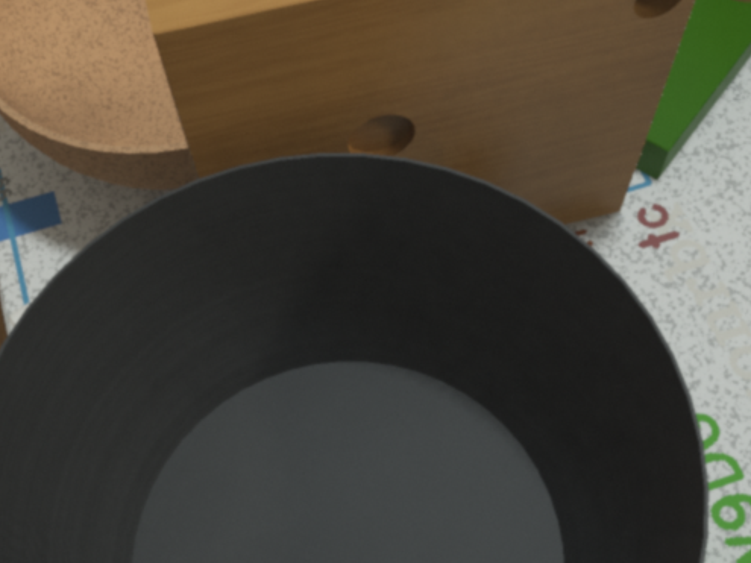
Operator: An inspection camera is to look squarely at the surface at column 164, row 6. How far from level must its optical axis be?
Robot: ~90°
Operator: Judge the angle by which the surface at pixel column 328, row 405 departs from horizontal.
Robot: ~0°
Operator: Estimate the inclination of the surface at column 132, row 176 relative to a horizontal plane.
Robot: ~75°
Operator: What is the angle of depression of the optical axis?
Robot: ~60°
